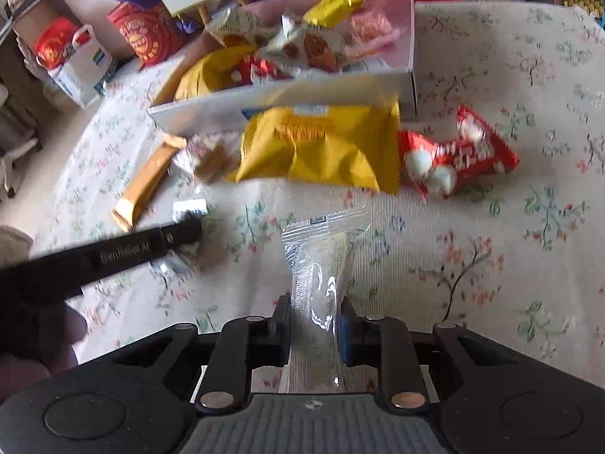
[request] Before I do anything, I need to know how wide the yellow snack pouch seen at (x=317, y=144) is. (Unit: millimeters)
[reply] About 49 millimeters
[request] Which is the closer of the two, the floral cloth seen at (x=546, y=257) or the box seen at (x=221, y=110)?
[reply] The floral cloth
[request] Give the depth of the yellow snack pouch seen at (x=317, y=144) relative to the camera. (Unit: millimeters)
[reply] About 195 millimeters
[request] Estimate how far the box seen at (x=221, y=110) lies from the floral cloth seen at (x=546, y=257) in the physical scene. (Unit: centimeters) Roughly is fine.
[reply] About 26 centimeters
